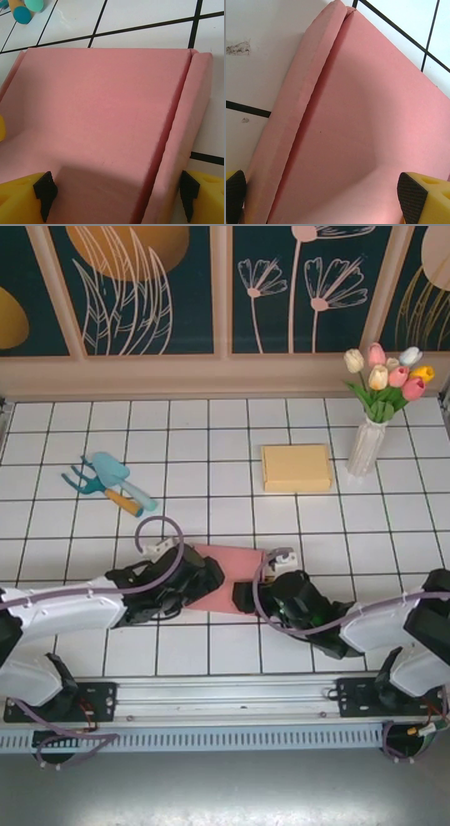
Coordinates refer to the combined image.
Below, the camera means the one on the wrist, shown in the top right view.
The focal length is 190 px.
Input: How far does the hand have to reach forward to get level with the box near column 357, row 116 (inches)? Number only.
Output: 0.6
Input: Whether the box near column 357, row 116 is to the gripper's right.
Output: yep
